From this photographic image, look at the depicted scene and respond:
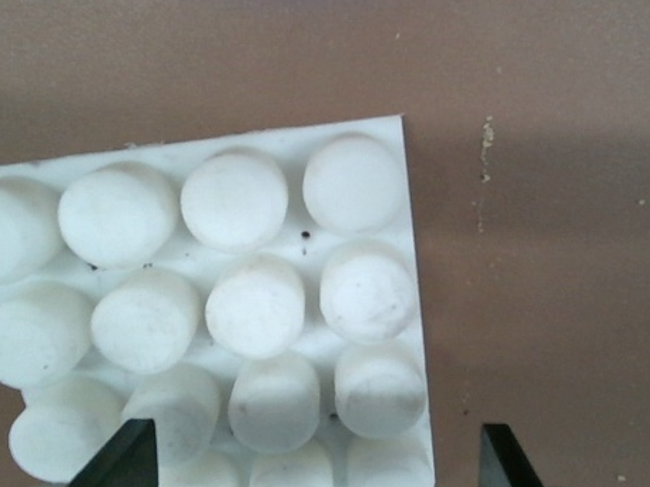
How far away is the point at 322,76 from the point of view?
155 millimetres

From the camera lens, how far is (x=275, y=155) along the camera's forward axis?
0.16 meters

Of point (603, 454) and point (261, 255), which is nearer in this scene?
point (261, 255)

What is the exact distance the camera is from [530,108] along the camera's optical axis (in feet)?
0.52

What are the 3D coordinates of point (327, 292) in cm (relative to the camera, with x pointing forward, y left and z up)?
(15.6, -0.1, -1.4)

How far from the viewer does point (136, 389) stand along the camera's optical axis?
0.577 ft

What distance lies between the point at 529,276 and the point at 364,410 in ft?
0.22

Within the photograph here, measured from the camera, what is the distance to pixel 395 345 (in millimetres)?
168

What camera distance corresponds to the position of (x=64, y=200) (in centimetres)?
14.6

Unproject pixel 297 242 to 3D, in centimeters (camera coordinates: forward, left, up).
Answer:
(16.8, 0.8, 0.0)

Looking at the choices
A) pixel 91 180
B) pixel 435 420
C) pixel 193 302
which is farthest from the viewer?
pixel 435 420

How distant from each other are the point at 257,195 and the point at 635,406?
15.0 centimetres

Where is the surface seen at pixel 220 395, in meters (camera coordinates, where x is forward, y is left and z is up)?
(0.182, 0.034, -0.049)

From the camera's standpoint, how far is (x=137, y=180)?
0.15 meters

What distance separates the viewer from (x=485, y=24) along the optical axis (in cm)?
15.0

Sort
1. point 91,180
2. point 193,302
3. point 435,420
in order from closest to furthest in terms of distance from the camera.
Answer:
point 91,180, point 193,302, point 435,420

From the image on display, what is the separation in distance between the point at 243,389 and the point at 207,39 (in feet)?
0.33

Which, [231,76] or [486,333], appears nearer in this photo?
[231,76]

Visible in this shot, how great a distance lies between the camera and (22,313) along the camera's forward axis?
15.6 centimetres

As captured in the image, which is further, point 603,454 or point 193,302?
point 603,454

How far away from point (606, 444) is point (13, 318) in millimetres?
196

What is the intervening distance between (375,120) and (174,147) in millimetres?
58

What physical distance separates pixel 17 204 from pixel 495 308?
14.2 cm
